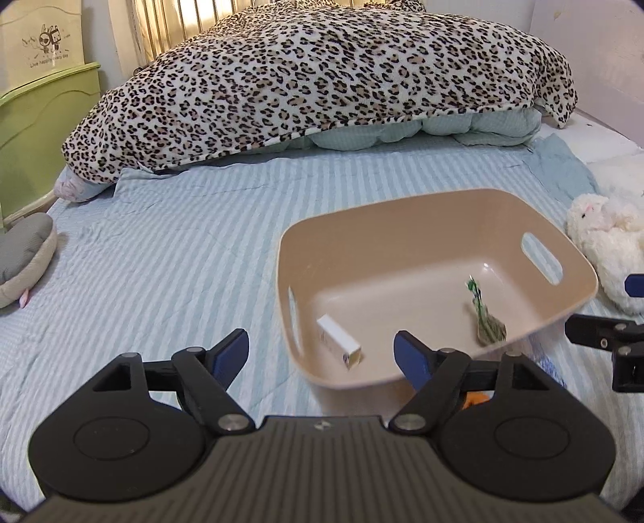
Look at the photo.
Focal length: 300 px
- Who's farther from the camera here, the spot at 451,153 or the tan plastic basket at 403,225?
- The spot at 451,153 is further.
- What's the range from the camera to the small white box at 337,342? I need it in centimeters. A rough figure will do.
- Somewhere near 30 centimeters.
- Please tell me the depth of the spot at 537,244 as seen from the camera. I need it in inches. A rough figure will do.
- Maybe 12 inches.
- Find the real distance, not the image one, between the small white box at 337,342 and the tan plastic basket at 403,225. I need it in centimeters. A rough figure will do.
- They're about 16 centimeters apart.
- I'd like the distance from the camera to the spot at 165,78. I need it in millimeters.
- Close to 612 millimeters.
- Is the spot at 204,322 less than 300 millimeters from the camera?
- Nope.
